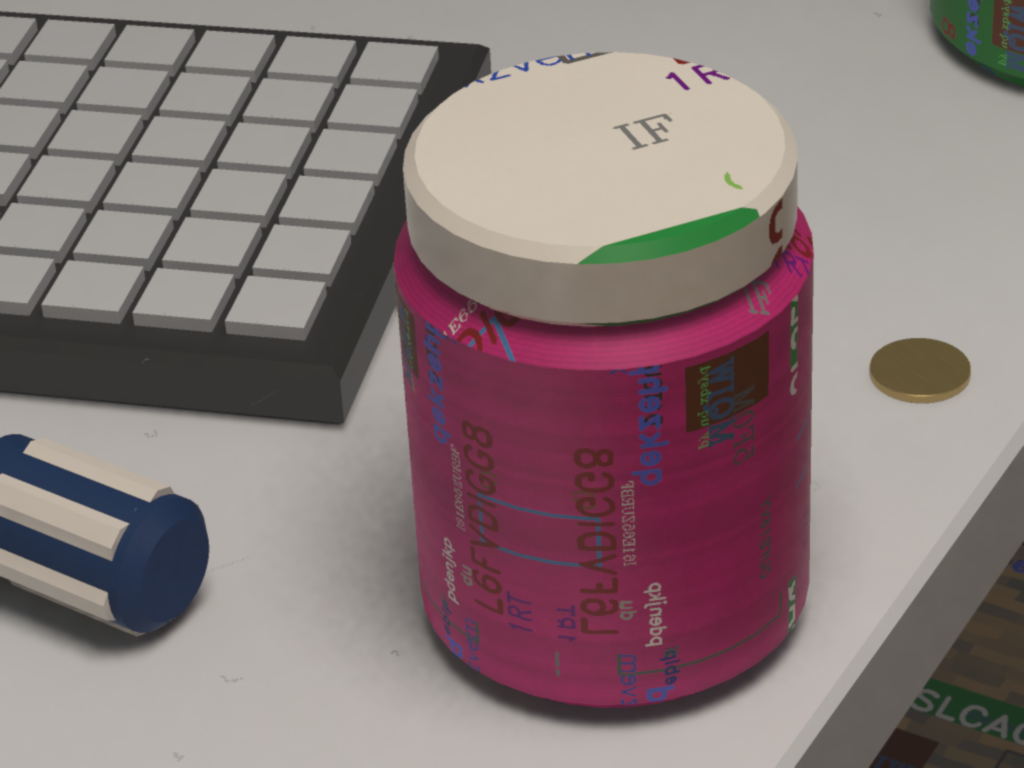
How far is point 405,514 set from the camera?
57.1 centimetres

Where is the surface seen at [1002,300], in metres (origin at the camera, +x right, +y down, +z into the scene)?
(0.100, -0.017, 0.618)

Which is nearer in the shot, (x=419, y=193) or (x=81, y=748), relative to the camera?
(x=419, y=193)

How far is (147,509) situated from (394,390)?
84 millimetres

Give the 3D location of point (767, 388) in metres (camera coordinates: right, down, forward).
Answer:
(0.041, 0.001, 0.491)

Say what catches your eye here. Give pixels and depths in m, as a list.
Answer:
- coin (920, 370): 0.597 m

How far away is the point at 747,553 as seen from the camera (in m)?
0.507

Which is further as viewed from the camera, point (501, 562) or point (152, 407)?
point (152, 407)

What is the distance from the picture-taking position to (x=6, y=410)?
60.4cm

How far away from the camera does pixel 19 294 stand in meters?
0.606

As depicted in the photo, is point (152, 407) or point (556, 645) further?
point (152, 407)

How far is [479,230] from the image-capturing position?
47.3 centimetres

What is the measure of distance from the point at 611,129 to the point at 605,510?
0.062m

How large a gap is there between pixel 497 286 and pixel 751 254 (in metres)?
0.040

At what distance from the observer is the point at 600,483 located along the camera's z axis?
0.488 meters

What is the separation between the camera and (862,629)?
538 millimetres

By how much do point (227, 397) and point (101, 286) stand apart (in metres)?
0.037

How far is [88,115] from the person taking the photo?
66.2 cm
